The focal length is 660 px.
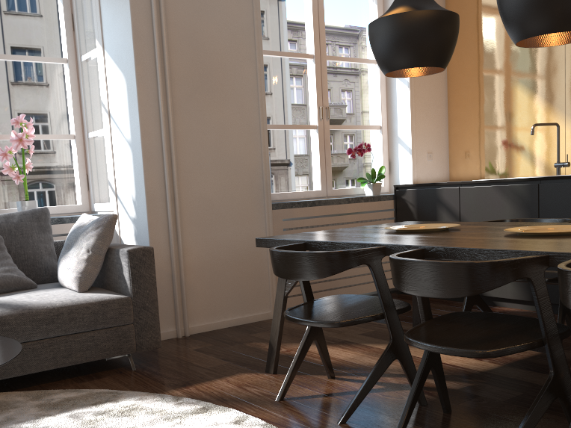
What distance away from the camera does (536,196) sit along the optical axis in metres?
4.34

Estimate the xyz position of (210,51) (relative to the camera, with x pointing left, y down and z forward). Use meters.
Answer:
(0.49, -1.04, 4.37)

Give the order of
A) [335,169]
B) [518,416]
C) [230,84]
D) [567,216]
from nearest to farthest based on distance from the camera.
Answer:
[518,416], [567,216], [230,84], [335,169]

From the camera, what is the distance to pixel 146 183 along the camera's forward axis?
410 cm

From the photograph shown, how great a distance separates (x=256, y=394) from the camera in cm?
292

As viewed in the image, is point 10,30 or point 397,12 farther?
point 10,30

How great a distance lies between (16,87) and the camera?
167 ft

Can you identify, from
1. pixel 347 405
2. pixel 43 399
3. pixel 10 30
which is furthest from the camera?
pixel 10 30

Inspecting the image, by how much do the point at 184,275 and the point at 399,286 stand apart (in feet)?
7.51

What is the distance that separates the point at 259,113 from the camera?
4588 millimetres

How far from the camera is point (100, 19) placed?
14.4 ft

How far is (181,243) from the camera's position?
419cm

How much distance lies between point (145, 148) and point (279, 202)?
1.08 m

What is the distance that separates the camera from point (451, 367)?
3.18m

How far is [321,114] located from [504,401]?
3020mm

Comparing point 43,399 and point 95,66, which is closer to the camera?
point 43,399

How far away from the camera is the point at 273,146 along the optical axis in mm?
52630

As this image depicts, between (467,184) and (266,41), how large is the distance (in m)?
49.7

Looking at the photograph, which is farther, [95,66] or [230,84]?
[95,66]

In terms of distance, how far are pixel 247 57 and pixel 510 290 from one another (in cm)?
239

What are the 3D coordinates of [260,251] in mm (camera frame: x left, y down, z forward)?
(175, 261, 4598)

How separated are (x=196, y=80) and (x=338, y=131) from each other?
56.4 m

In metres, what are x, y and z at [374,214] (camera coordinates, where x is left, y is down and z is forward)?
(-0.70, 0.00, 5.24)
